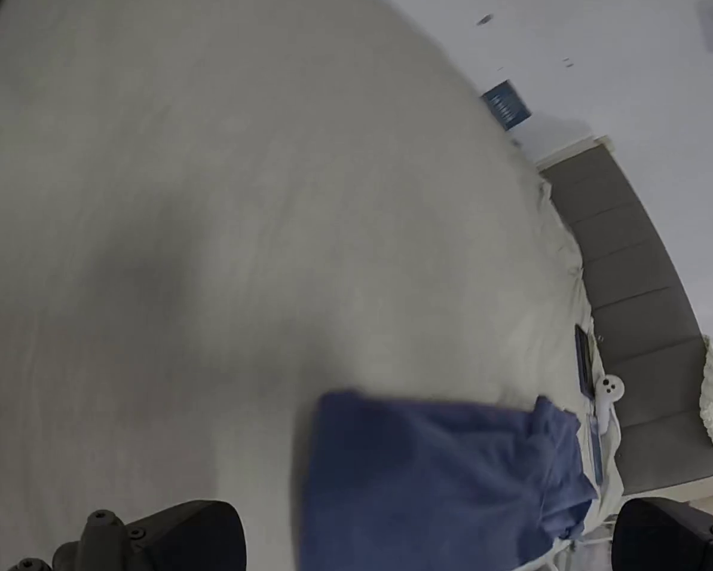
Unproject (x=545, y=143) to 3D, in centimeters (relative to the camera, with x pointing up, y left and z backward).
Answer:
(58.1, -69.1, -110.5)

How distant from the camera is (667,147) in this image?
938 millimetres

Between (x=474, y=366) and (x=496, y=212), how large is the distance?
1.008 ft

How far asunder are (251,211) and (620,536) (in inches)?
8.60

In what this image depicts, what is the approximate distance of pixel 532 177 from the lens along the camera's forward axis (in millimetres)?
915

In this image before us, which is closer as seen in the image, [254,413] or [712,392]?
[254,413]

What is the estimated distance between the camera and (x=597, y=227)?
2.709 ft

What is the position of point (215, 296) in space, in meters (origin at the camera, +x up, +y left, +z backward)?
(-0.004, 0.068, -0.157)

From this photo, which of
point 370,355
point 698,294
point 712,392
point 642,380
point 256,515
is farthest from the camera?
point 698,294

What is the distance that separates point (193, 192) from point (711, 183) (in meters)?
2.00

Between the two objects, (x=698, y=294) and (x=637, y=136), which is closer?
(x=637, y=136)

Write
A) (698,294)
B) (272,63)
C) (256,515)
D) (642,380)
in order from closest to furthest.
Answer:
(256,515)
(272,63)
(642,380)
(698,294)

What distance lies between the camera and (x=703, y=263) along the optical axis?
1409 mm

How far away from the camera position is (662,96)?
77.7 cm

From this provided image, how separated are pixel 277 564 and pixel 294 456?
2.12 inches

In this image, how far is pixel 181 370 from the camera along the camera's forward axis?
13.2 cm

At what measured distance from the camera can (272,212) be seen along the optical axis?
201mm

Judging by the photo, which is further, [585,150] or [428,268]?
[585,150]

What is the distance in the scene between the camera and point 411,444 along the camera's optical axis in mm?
191

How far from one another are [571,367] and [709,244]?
192.1cm

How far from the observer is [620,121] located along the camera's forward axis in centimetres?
93.2

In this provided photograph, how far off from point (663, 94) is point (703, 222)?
3.133 ft

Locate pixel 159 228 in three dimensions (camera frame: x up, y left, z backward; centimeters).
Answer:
(3.0, 9.5, -14.8)
